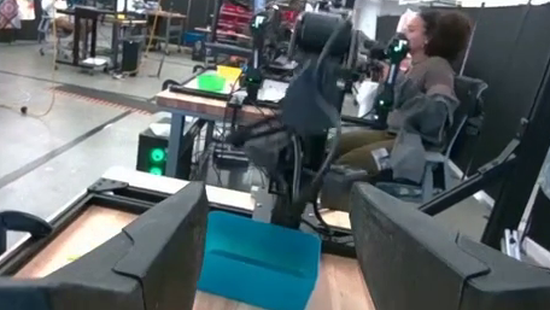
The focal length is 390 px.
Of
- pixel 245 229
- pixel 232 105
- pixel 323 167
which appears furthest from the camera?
pixel 232 105

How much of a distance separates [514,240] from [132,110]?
419.5 cm

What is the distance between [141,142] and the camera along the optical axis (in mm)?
2191

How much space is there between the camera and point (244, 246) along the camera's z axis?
2.103ft

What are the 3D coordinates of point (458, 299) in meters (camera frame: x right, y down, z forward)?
(0.028, 0.022, 0.064)

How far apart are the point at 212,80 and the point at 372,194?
205.8 centimetres

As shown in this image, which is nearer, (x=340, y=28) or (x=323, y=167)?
(x=340, y=28)

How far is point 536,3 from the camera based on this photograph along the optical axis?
10.481 ft

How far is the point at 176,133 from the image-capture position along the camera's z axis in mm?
1844

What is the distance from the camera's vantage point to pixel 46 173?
8.487 feet

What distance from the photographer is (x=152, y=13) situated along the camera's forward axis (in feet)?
16.827

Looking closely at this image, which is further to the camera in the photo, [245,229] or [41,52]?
[41,52]

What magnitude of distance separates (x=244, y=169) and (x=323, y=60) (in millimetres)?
2266

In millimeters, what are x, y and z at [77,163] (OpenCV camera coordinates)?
(-1472, 65, 2814)

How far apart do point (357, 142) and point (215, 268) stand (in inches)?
61.22

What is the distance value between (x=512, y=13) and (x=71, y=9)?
5.074 metres

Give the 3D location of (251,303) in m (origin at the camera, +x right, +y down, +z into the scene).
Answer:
(-0.034, 0.206, 0.553)

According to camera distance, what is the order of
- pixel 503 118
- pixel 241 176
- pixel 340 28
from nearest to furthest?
pixel 340 28 → pixel 241 176 → pixel 503 118

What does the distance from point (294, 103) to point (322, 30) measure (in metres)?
0.102

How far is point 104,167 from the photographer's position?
2.832m

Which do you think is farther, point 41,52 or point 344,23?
point 41,52

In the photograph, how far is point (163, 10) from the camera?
16.976ft

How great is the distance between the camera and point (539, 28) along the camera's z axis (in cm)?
305.2
